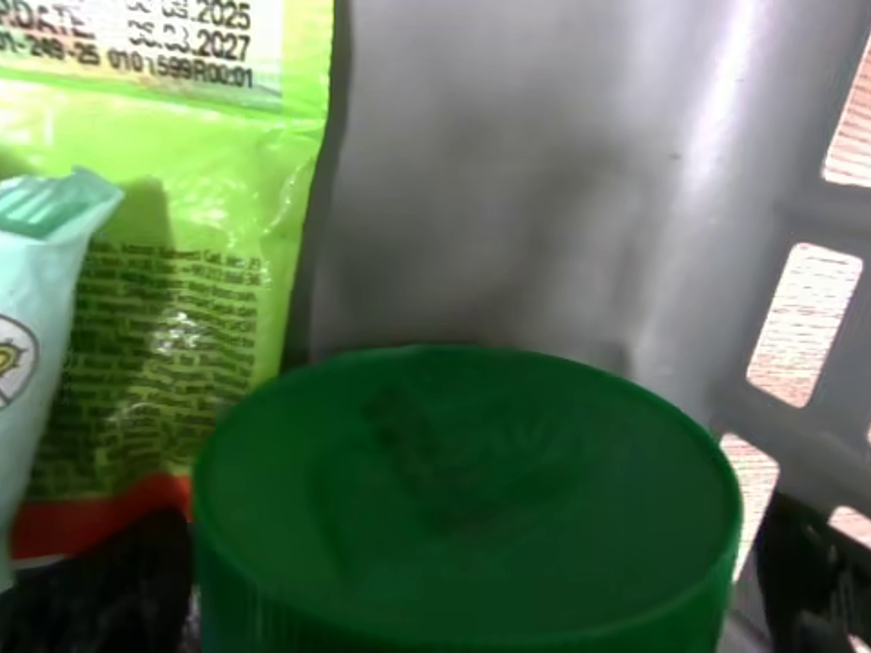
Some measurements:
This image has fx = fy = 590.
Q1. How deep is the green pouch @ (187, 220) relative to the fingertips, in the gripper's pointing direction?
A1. 1.0 cm

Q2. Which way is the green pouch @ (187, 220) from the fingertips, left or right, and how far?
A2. 4.0 cm left

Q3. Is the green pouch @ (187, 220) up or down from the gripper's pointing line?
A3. up

